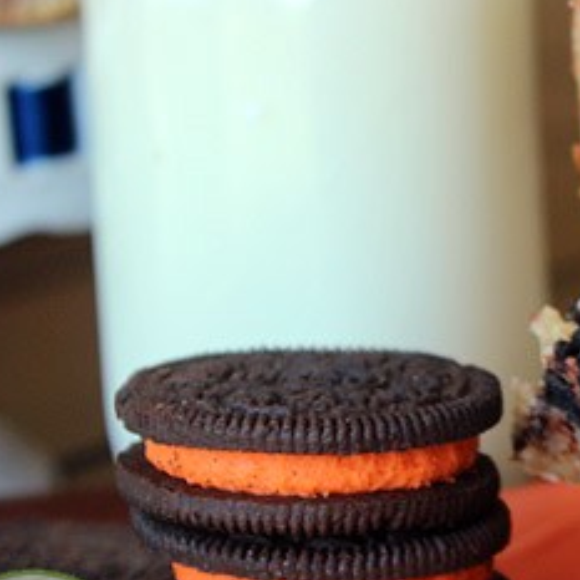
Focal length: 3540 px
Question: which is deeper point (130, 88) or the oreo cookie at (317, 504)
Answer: Point (130, 88)

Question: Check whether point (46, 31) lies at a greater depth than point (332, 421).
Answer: Yes

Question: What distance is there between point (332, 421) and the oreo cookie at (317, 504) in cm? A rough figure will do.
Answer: About 1 centimeter

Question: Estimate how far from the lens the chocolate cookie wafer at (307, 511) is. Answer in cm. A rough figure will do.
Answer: About 41 centimeters

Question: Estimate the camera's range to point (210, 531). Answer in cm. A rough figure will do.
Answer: About 43 centimeters

